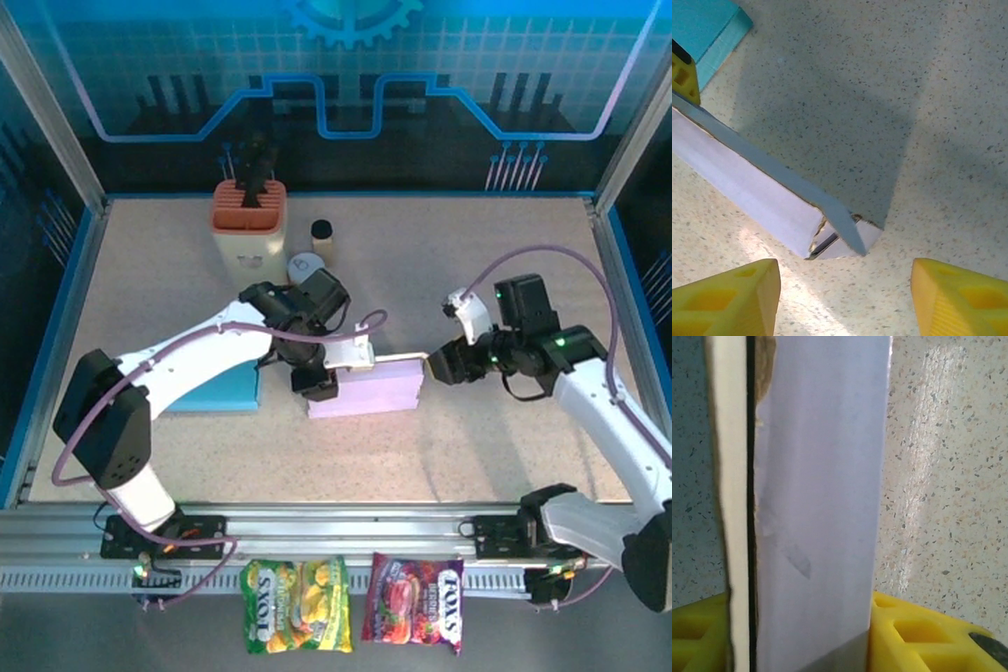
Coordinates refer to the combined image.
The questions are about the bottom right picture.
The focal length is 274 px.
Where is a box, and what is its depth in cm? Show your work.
Position in the image: (818, 511)
Opposite edges: (755, 499), (878, 507)
Size in pixels = sqrt((878 - 755)^2 + (507 - 499)^2) = 123 px
Actual size ≈ 2.6 cm
Depth = focal length * actual size / size in pixels = 274 * 2.6 / 123 = 5.8 cm
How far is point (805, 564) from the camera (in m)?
0.06
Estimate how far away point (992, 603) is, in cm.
20.5
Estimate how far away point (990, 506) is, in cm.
19.3
